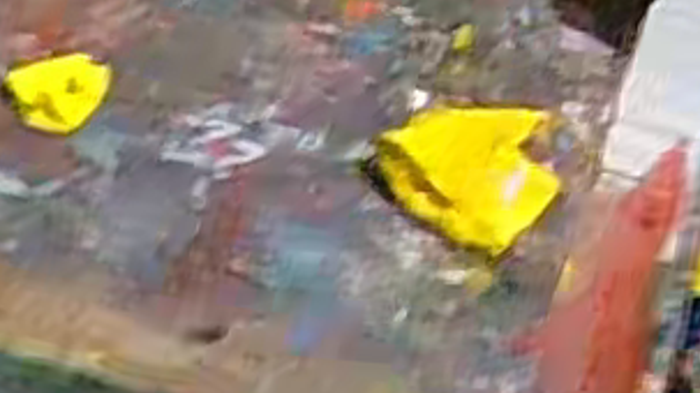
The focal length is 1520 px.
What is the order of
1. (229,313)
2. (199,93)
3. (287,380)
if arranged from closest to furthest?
(287,380) → (229,313) → (199,93)

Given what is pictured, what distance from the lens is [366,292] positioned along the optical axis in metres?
0.58

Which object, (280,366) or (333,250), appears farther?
(333,250)

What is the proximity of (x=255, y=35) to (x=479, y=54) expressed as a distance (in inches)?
3.75

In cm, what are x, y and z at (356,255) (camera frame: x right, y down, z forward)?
(0.3, 2.3, 58.6)

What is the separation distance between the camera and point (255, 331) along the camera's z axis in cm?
55.1

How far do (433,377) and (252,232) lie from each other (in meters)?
0.10

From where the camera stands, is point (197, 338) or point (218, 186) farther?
point (218, 186)

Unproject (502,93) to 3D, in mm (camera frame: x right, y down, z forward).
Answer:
(63, -43, 623)

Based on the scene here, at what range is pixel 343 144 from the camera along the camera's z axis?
1.999 feet

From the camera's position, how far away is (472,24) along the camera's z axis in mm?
636

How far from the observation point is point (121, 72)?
0.63 m

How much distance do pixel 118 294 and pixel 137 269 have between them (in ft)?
0.07

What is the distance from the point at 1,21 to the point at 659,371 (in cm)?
52.3

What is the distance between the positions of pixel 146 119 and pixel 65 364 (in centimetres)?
12.7

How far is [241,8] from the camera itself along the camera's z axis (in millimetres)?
649

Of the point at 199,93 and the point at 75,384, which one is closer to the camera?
the point at 75,384

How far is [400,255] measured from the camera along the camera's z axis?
58.5cm

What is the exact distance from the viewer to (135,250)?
59.1 cm

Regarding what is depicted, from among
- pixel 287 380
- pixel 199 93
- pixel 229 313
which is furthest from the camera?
pixel 199 93

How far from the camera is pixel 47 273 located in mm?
576

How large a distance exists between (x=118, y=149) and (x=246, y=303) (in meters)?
0.09

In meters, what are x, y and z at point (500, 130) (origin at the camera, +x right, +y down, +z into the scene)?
(0.060, -0.026, 0.605)
